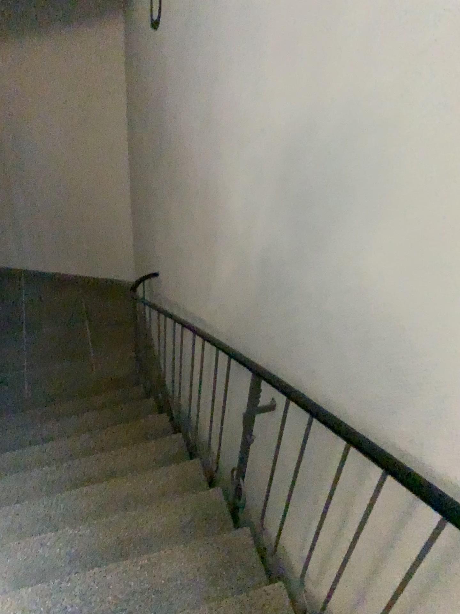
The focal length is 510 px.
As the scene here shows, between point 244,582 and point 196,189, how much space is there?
1856 millimetres

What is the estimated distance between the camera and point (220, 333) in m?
2.65

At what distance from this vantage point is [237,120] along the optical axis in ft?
6.62

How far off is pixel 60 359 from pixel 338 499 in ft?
12.3

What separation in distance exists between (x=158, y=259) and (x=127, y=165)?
4.54ft

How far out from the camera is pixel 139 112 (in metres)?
4.34

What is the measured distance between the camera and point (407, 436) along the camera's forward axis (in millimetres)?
1202

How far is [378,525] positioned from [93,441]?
7.45 ft

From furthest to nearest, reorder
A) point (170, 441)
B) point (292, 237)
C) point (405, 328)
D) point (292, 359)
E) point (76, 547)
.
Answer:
point (170, 441), point (76, 547), point (292, 359), point (292, 237), point (405, 328)

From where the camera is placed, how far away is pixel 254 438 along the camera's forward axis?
90.0 inches

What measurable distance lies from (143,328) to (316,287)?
2661 millimetres

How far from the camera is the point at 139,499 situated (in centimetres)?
253

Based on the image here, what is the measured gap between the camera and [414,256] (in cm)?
110

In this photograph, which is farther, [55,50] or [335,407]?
[55,50]

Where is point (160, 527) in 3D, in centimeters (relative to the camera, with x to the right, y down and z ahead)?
(-31, 102, 228)

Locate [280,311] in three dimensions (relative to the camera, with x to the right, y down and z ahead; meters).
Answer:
(0.19, 0.04, 1.86)

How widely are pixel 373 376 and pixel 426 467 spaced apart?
254mm

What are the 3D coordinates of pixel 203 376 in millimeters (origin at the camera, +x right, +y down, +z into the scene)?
(-154, 459, 3080)

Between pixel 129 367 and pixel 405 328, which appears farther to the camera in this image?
pixel 129 367

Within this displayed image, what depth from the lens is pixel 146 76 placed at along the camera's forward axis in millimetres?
3703

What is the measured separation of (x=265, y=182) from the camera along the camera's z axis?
183 centimetres

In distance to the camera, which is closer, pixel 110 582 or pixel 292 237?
pixel 292 237

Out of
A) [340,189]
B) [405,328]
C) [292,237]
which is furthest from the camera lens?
[292,237]
